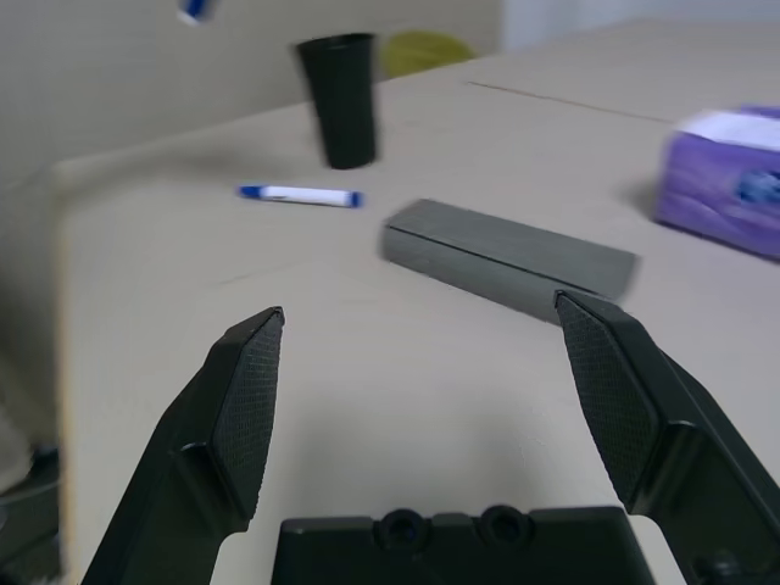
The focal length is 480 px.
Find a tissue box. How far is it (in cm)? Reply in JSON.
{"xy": [722, 176], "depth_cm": 29.5}
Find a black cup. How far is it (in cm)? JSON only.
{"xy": [336, 63], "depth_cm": 44.5}
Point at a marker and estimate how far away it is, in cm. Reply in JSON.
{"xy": [252, 191], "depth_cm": 46.9}
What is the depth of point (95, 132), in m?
0.859
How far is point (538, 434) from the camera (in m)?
0.216
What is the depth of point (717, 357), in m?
0.239
